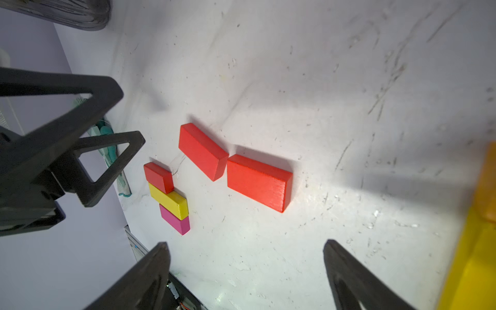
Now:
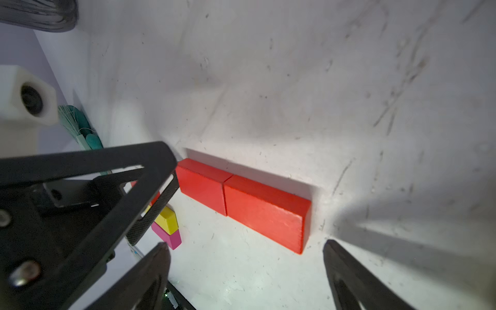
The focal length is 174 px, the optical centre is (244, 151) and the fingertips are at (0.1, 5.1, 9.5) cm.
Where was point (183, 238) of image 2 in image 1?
[192, 224]
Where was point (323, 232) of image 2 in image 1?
[325, 203]
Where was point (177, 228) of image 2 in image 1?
[187, 214]
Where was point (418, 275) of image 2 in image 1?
[400, 232]
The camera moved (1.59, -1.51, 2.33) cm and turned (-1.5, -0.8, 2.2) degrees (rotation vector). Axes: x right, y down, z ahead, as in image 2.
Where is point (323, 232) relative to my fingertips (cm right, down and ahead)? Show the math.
Match in image 1: (325, 203)
Lens distortion: small
Without the rotation = (325, 203) rotated by (1.5, 0.8, -2.2) degrees = (329, 195)
Parallax in y = 195 − 232 = -37 px
Pixels from centre = 195 − 151 = 44 px
Depth = (focal length × move down − pixels from centre × move ahead) / parallax = (174 × (-1.51) − 44 × 2.33) / (-37) = (-262.74 − 102.52) / (-37) = -365.26 / (-37) = 9.9 cm
Right of the camera ≈ 4.5 cm
Down from the camera ≈ 4.3 cm
From the fingertips = (right, down, depth) − fingertips = (4.5, 4.3, 9.9) − (0.1, 5.1, 9.5) = (4.4, -0.8, 0.4) cm
Between the fingers? maybe
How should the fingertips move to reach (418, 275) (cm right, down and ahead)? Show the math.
Match in image 1: (400, 232)
Lens distortion: small
Without the rotation = (400, 232) rotated by (1.5, 0.8, -2.2) degrees = (406, 221)
Parallax in y = 221 − 275 = -54 px
Pixels from centre = 221 − 151 = 70 px
Depth = (focal length × move down − pixels from centre × move ahead) / parallax = (174 × (-1.51) − 70 × 2.33) / (-54) = (-262.74 − 163.1) / (-54) = -425.84 / (-54) = 7.9 cm
Right of the camera ≈ 7.9 cm
Down from the camera ≈ 5.3 cm
From the fingertips = (right, down, depth) − fingertips = (7.9, 5.3, 7.9) − (0.1, 5.1, 9.5) = (7.8, 0.2, -1.6) cm
Between the fingers? no
